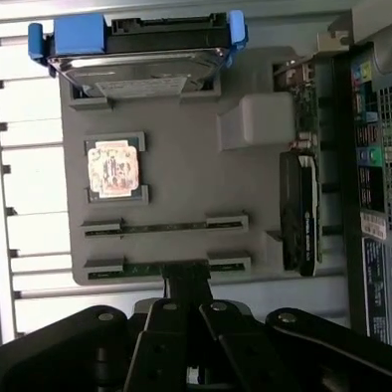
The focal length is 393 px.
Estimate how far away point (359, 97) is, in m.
0.33
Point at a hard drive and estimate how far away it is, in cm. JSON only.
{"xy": [134, 63], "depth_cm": 21.3}
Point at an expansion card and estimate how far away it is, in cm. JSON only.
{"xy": [300, 213], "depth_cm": 28.4}
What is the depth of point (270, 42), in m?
0.36
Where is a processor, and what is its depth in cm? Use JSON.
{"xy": [112, 168], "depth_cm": 33.9}
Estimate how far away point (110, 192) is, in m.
0.34
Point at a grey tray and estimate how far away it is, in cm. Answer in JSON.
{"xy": [175, 144], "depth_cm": 35.0}
